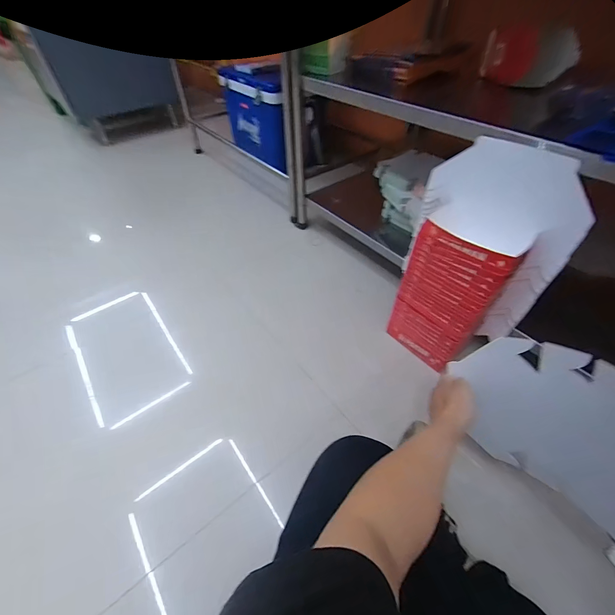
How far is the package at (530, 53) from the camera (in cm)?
73.2
